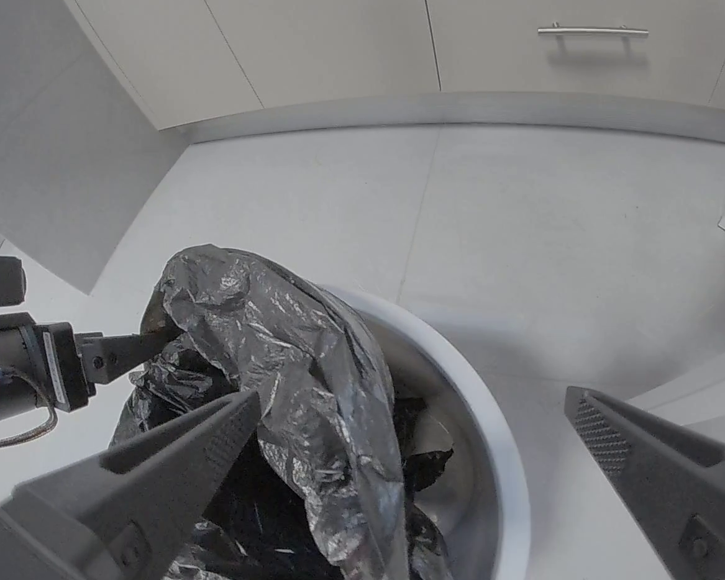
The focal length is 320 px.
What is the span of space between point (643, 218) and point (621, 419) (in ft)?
1.567

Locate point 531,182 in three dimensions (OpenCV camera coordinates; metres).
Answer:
(0.272, -0.169, 0.453)

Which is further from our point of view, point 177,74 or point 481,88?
point 177,74

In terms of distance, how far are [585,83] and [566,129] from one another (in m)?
0.138

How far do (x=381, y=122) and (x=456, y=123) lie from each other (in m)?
0.161

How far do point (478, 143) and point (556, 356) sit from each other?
39.7cm

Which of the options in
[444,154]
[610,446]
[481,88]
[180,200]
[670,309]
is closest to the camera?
[610,446]

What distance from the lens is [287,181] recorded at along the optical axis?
634mm

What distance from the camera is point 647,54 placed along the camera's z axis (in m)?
0.260

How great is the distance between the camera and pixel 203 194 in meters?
0.716

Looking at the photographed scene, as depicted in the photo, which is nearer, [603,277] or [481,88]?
[603,277]

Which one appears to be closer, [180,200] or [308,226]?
[308,226]

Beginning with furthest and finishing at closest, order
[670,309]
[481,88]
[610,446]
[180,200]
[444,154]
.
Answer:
1. [180,200]
2. [444,154]
3. [481,88]
4. [670,309]
5. [610,446]

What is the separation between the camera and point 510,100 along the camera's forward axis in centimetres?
47.0

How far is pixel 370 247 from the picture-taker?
0.496 m

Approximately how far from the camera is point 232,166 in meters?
0.732

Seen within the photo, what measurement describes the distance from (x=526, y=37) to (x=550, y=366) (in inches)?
17.39

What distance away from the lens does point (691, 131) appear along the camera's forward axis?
14.12 inches

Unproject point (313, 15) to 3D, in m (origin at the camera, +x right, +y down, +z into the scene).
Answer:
(-0.091, -0.415, 0.387)

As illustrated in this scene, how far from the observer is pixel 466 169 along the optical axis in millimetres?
506

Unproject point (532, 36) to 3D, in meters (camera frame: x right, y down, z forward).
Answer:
(0.229, -0.344, 0.316)

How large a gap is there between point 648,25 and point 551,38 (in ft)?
0.468

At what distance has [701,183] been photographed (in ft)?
1.109
